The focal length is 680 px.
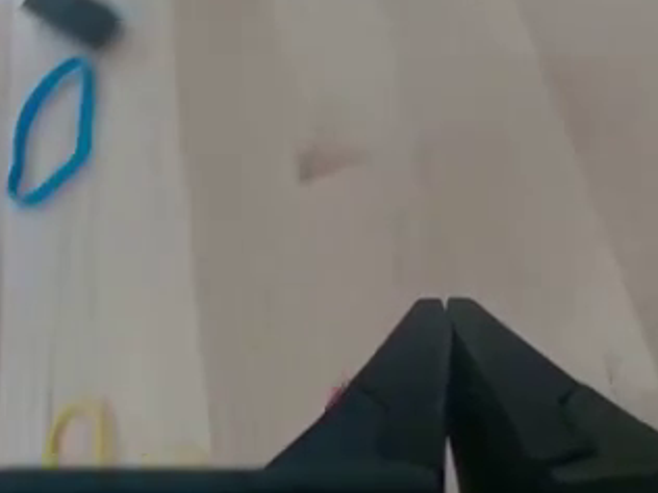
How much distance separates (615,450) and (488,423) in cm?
1.9

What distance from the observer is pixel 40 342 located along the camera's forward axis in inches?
10.66

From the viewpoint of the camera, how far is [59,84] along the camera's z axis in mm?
318

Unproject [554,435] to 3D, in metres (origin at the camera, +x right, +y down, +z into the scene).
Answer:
(0.022, 0.018, 0.064)

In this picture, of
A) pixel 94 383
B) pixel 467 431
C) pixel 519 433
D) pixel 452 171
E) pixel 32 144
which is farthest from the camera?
pixel 32 144

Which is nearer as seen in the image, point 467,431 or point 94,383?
point 467,431

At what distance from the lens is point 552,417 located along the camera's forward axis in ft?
0.22

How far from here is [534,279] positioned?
0.661ft

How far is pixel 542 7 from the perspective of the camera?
23.1cm

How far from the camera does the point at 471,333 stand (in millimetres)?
92

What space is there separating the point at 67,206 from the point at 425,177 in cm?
15.6

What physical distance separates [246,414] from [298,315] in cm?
3.7

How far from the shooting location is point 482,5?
0.24 meters

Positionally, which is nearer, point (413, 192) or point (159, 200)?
point (413, 192)

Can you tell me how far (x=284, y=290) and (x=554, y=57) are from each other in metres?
0.12

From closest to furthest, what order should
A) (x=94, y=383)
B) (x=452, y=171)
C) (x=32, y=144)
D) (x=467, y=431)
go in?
(x=467, y=431) → (x=452, y=171) → (x=94, y=383) → (x=32, y=144)

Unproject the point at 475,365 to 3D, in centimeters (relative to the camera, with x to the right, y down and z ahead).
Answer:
(1.8, 1.4, 8.2)

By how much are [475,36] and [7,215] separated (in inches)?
8.37

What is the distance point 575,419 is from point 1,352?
10.33 inches

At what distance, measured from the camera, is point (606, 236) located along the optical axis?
7.75 inches

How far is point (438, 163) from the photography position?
0.23m

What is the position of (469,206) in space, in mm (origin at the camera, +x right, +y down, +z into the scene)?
(46, -13, 218)

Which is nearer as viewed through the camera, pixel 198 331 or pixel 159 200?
pixel 198 331
